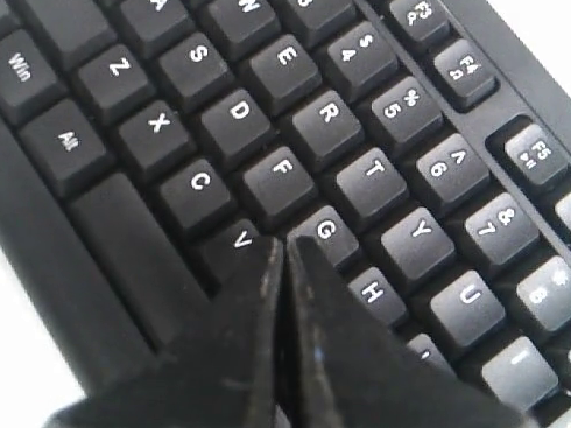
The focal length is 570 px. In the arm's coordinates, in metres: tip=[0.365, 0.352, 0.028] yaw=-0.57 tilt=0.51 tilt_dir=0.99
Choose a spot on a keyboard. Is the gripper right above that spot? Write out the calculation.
Keyboard: pixel (255, 68)
Going straight down, the gripper lands at: (280, 297)
Gap right in the image ≈ -0.008 m
Gap up in the image ≈ 0.058 m
Image right, in the arm's axes = (cos(yaw), sin(yaw)) = (cos(-0.57), sin(-0.57)) = (0.842, -0.540)
Image up, in the arm's axes = (-sin(yaw), cos(yaw)) = (0.540, 0.842)
Move = gap right · image right + gap up · image up = -0.008 · (0.842, -0.540) + 0.058 · (0.540, 0.842) = (0.025, 0.053) m
Target = tip + move = (0.365, 0.352) + (0.025, 0.053) = (0.390, 0.405) m
Distance to move = √(0.025² + 0.053²) = 0.059 m
Lined up (within 0.02 m)? 0.059 ≥ 0.02, so no
